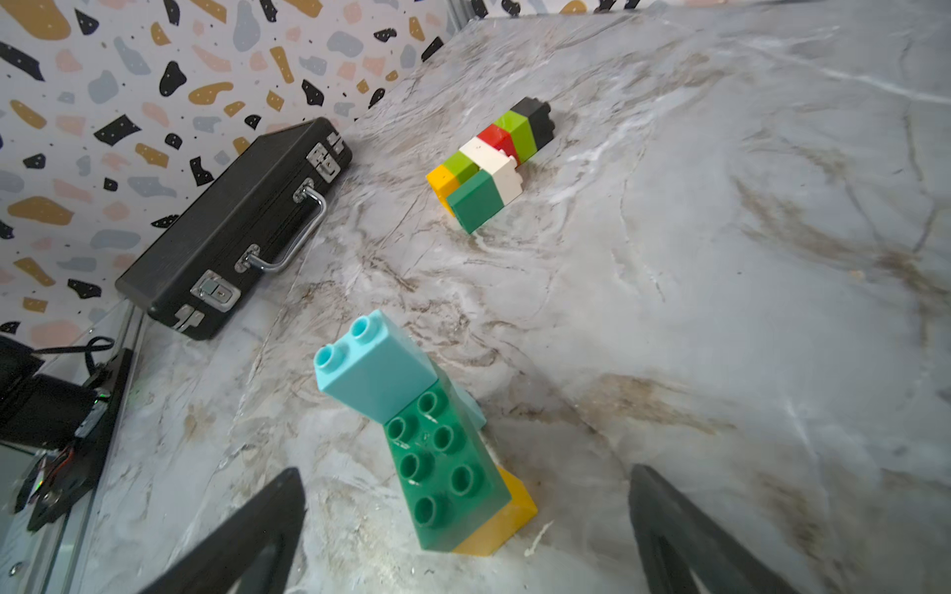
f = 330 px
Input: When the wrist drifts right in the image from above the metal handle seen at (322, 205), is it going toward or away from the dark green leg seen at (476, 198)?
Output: Toward.
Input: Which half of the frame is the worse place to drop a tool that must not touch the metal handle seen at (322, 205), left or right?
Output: Left.
